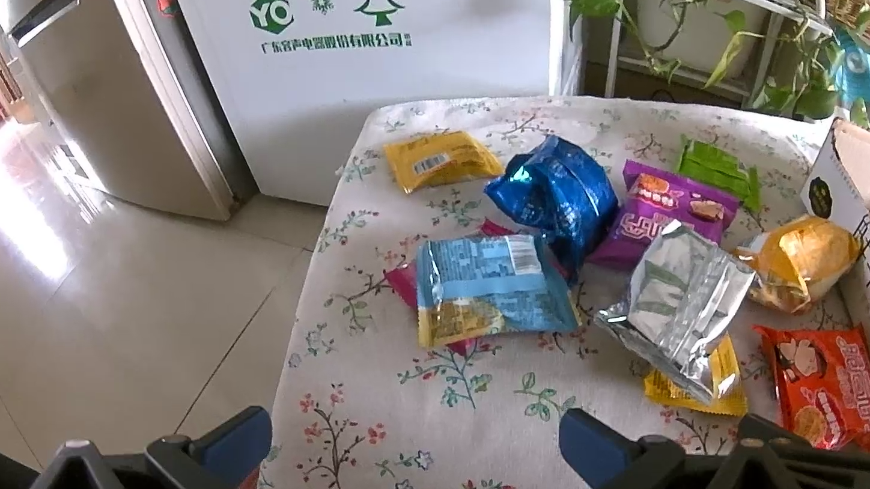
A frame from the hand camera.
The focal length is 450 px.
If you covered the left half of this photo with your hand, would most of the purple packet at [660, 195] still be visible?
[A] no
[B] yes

B

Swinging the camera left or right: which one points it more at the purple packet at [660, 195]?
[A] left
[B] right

B

